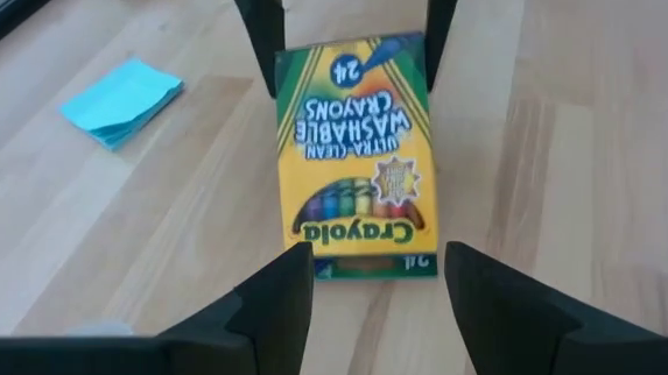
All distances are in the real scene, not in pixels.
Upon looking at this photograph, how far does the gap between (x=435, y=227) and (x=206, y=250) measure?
0.13 m

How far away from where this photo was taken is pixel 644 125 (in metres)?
0.20

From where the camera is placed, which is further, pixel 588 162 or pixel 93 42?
pixel 93 42

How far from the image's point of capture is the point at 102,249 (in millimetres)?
231

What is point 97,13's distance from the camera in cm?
42.7

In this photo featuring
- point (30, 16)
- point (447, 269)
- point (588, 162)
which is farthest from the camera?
point (30, 16)

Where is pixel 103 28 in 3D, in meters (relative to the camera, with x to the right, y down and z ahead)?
(-0.241, -0.166, 0.402)

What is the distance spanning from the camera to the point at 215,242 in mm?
217

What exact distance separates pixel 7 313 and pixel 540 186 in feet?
1.00

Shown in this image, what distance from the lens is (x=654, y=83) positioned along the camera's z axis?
0.714ft

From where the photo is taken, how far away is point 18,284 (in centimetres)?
22.9

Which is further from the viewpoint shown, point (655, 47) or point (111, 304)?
point (655, 47)

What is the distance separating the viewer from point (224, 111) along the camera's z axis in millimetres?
283

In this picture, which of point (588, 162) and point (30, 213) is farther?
point (30, 213)

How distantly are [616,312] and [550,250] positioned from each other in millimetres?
35

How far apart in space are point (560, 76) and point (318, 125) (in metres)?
0.17

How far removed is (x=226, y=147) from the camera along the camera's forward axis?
0.26 metres

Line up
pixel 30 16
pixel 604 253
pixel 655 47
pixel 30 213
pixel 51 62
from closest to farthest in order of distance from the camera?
1. pixel 604 253
2. pixel 655 47
3. pixel 30 213
4. pixel 51 62
5. pixel 30 16

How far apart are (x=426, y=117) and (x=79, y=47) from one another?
1.284 ft

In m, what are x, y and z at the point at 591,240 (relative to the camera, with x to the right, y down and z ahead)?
(0.122, 0.025, 0.172)

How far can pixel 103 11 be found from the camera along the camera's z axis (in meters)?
0.43

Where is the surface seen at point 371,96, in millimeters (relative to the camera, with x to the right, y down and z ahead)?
(17, -40, 166)

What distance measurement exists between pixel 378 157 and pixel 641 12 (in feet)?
0.79
